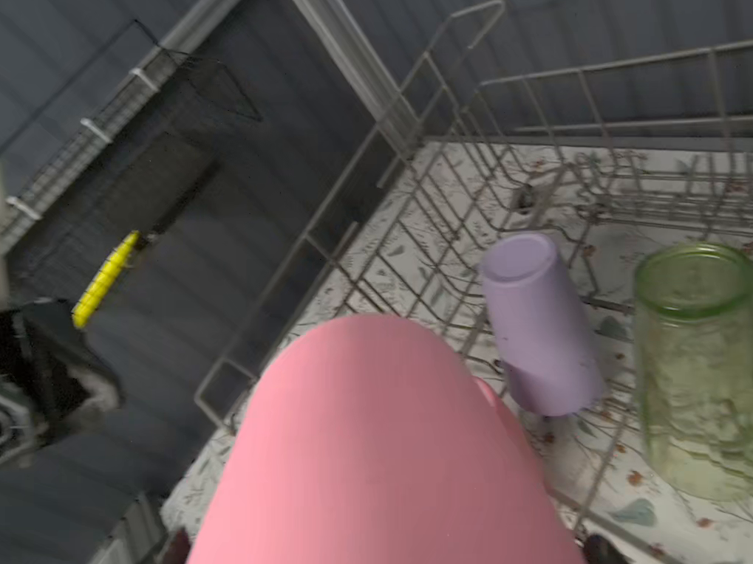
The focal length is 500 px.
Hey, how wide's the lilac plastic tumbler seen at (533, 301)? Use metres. 0.067 metres.
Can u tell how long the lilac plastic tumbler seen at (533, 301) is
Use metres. 0.140 metres.
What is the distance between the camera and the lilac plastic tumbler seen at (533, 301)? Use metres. 0.348 metres.
